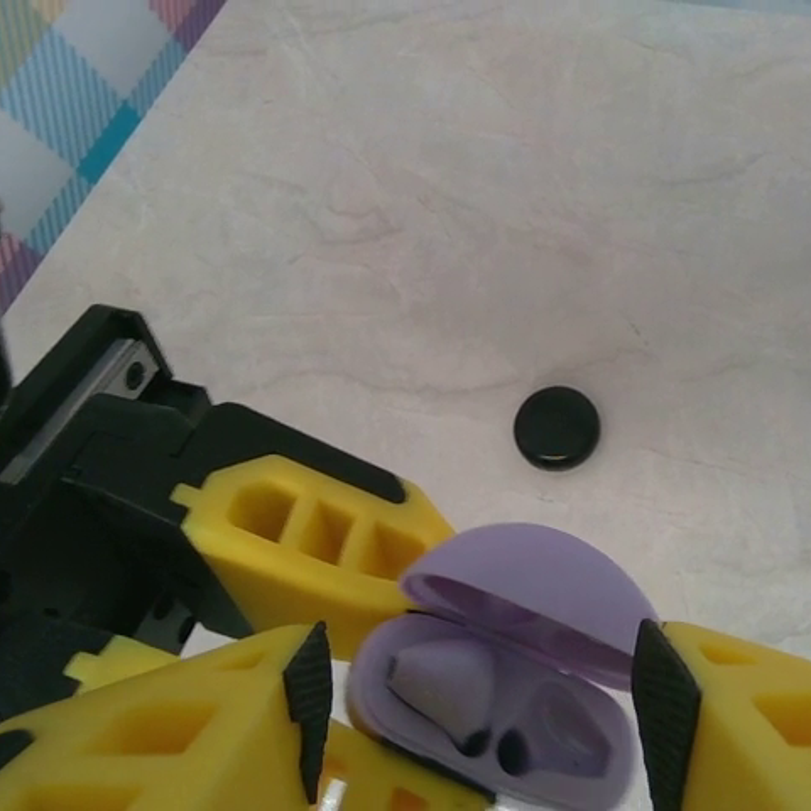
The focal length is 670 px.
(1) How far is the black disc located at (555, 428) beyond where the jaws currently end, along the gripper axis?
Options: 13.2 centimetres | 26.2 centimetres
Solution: 26.2 centimetres
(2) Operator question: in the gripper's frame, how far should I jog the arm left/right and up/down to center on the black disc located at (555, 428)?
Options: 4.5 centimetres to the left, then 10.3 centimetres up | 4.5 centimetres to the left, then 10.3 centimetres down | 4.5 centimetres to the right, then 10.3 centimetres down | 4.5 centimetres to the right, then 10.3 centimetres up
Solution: 4.5 centimetres to the right, then 10.3 centimetres down
